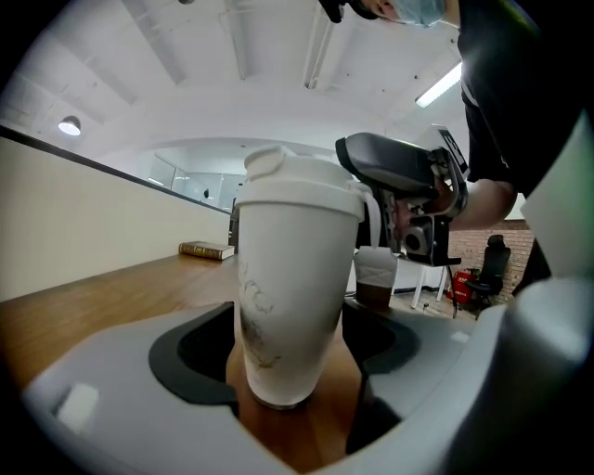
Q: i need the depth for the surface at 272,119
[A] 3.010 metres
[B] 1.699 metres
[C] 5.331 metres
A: B
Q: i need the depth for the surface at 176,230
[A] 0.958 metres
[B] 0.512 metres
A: B
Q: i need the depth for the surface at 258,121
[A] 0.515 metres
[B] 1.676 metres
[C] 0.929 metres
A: B
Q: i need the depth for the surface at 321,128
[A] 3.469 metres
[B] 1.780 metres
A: B
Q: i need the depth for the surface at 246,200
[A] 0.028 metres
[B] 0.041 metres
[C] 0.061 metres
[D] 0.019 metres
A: C
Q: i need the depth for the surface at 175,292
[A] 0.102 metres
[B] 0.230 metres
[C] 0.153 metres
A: B
